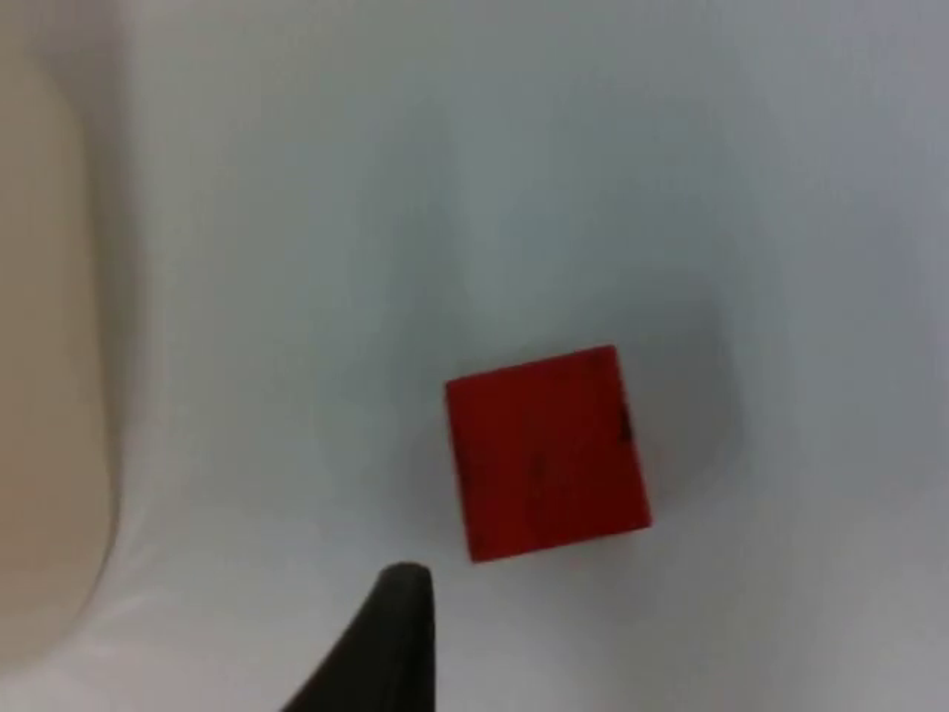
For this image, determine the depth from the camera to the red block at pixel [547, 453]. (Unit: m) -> approximately 0.234 m
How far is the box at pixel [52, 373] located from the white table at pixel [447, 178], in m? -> approximately 0.140 m
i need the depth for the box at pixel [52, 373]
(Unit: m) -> approximately 0.274 m
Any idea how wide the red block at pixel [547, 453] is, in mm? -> approximately 47 mm
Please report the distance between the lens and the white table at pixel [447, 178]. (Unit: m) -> approximately 0.310 m
